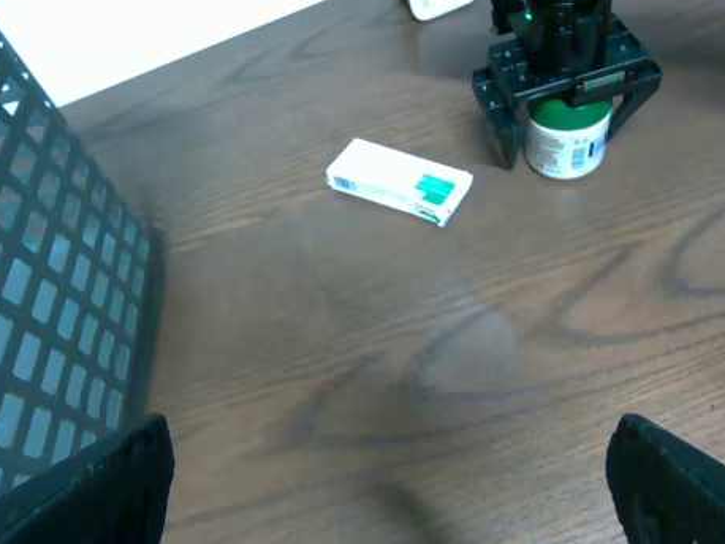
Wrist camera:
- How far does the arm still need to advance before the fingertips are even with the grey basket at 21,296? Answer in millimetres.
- about 179 mm
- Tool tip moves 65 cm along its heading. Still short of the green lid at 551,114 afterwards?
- no
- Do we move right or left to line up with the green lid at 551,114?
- right
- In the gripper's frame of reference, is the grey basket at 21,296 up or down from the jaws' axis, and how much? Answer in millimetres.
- down by 74 mm
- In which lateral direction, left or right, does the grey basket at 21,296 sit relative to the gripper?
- left
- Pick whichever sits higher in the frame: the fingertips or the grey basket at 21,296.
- the grey basket at 21,296
